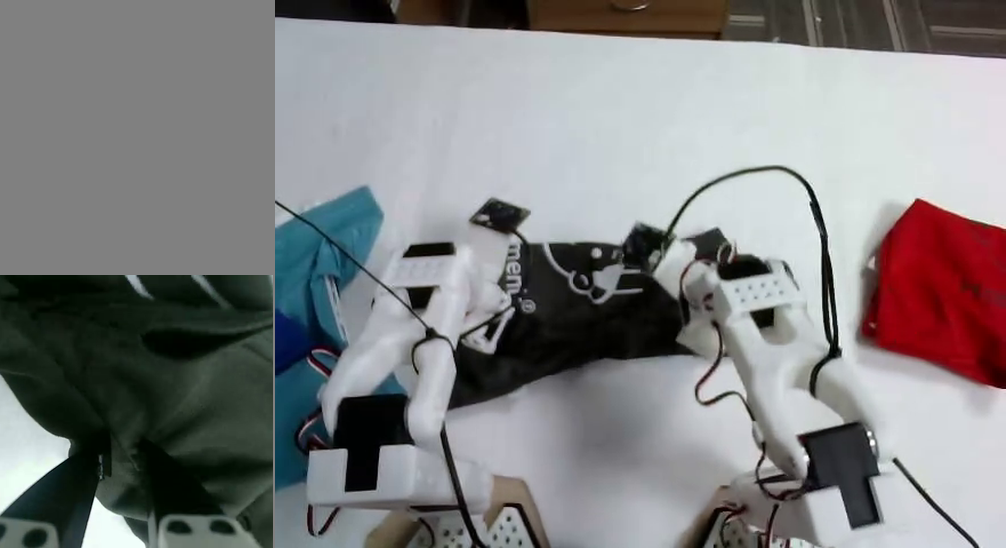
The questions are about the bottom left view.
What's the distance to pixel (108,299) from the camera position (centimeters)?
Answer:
10.7 centimeters.
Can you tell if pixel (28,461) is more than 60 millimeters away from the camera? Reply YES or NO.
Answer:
YES.
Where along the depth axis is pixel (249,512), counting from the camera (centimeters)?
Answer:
16.3 centimeters.
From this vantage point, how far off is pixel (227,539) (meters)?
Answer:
0.073 meters.
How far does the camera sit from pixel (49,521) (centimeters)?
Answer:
7.8 centimeters.
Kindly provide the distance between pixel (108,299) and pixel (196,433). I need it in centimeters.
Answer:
8.0 centimeters.
